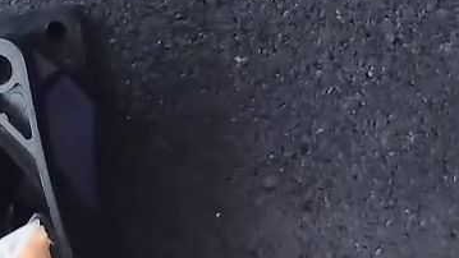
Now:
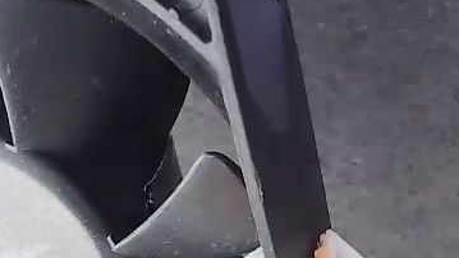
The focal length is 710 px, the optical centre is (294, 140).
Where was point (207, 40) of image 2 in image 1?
moved
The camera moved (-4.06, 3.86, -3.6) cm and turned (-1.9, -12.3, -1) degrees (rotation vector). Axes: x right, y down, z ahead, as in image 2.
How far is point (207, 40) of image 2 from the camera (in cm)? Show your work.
Match in image 1: it moved, so can't triangulate
Depth: about 10.4 cm
